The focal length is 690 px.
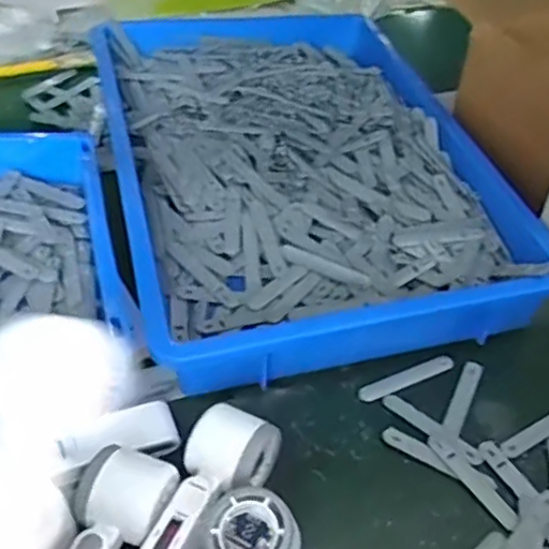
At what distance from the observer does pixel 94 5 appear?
1.142m

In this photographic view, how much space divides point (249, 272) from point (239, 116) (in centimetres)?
23.2

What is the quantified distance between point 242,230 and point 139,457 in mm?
276

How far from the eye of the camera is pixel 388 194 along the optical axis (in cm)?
73.0

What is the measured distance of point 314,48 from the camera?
35.70 inches

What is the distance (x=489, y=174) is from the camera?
2.323 feet

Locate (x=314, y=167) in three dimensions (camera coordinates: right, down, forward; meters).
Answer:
(0.045, -0.117, 0.768)

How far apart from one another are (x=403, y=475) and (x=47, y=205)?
41.4 cm

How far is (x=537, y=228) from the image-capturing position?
643mm

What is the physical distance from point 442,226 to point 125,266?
312 millimetres

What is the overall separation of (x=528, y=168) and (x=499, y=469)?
17.46 inches

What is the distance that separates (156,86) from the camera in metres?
0.841

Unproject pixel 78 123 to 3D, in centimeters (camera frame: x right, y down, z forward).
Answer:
(-24.0, -18.5, 87.9)

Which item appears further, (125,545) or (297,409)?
(297,409)

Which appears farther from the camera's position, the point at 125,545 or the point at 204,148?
the point at 204,148

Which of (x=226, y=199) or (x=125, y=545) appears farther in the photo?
(x=226, y=199)

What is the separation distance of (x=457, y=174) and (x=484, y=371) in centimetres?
23.1

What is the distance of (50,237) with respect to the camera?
65.1 cm

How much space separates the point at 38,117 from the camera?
35.07 inches

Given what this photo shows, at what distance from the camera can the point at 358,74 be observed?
0.865m

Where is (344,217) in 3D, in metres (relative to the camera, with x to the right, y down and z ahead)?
(0.072, -0.059, 0.709)

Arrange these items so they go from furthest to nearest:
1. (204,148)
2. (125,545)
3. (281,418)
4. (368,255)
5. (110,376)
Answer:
(204,148), (368,255), (281,418), (125,545), (110,376)

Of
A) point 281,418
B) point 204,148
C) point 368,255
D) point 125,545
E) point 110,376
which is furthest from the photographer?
point 204,148
